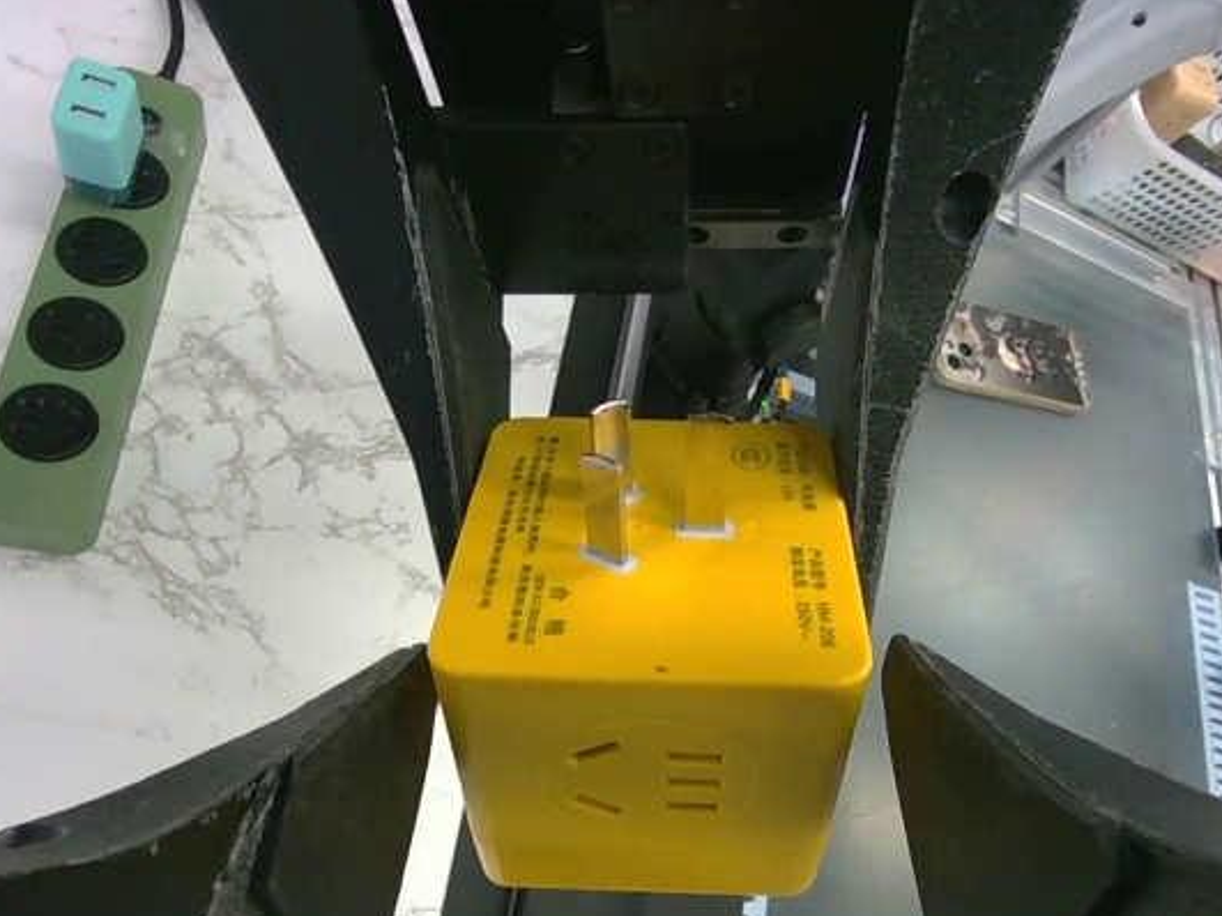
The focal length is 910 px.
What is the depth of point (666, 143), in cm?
14.7
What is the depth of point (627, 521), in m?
0.138
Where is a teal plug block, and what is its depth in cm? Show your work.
Location: (95, 111)
Edges: (82, 191), (111, 68)
Span in the image = √((111 − 82)² + (191 − 68)²) = 126 px
Real span ≈ 5.5 cm
Distance = focal length × real span / span in the image = 910 × 5.5 / 126 = 39.7 cm
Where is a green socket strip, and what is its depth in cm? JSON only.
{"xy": [44, 456], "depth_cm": 37.3}
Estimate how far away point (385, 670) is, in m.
0.127
